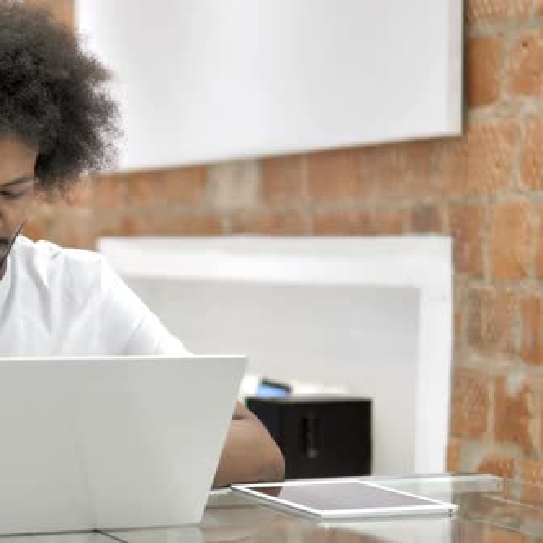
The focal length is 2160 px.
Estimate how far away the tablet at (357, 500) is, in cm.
258.6
